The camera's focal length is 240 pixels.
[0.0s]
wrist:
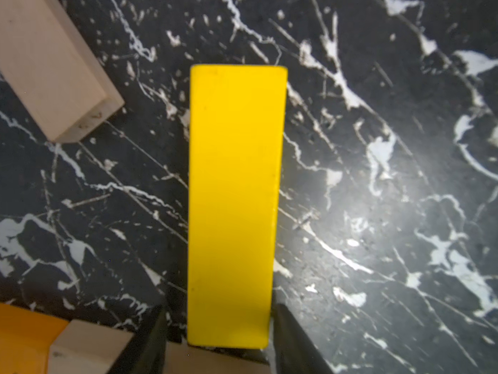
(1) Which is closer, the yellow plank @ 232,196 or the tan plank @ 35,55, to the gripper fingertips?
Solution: The yellow plank.
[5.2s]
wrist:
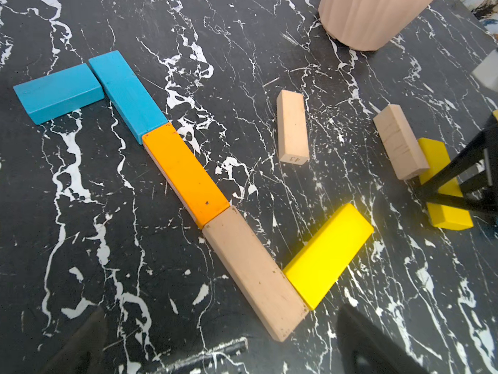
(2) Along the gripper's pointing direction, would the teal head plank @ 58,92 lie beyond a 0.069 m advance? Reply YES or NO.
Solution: YES
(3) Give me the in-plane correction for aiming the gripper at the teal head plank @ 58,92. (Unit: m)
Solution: It needs 0.136 m left and 0.060 m up.
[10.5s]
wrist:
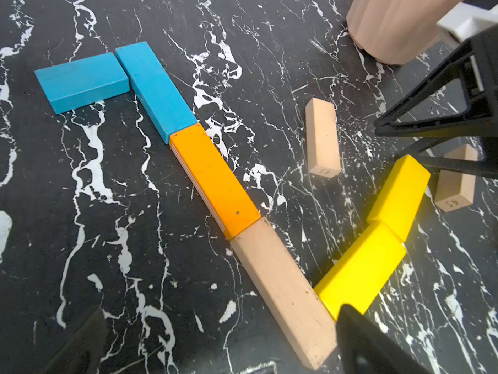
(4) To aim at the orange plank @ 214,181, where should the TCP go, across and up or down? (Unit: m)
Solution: Move the gripper 0.005 m left and 0.007 m up.
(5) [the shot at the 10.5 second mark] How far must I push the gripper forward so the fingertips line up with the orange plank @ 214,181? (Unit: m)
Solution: 0.098 m.
